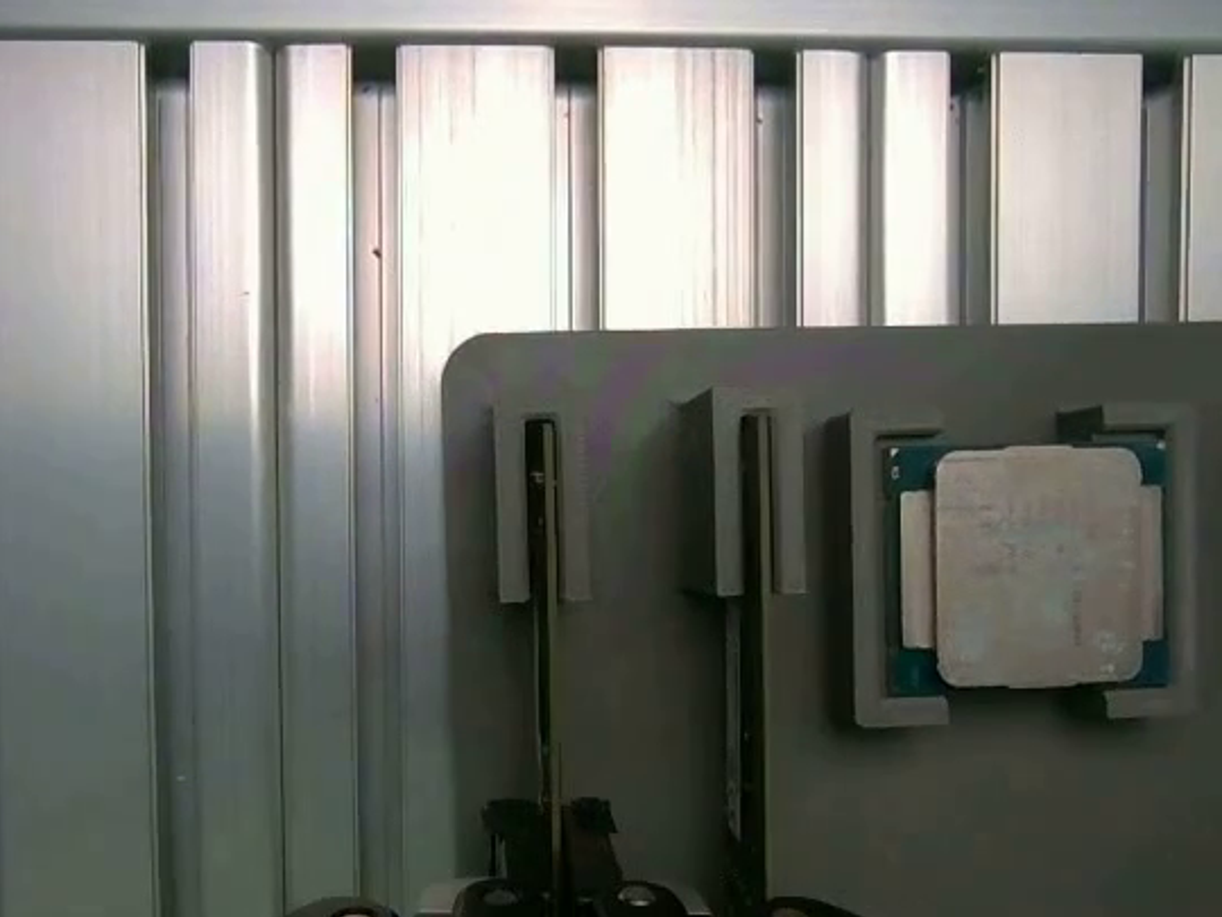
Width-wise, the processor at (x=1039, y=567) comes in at 5.0 centimetres.
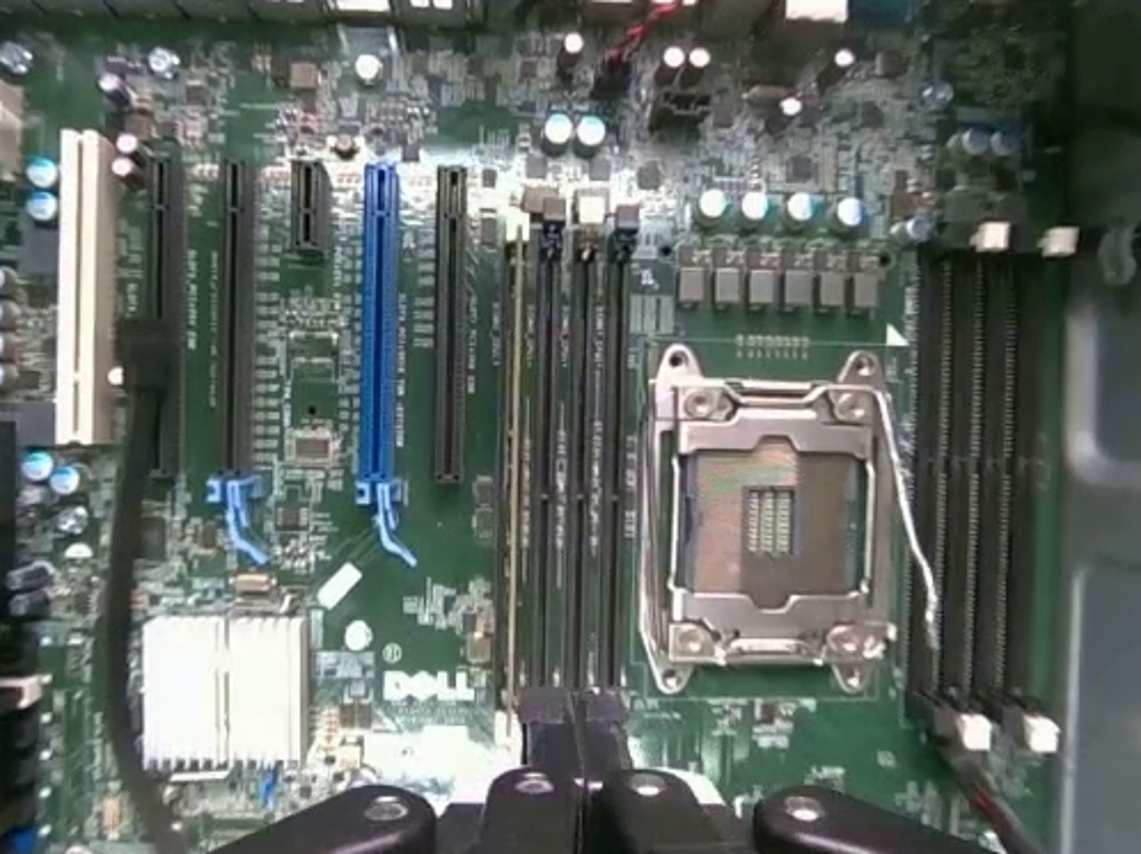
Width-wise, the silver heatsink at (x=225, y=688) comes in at 4.7 centimetres.
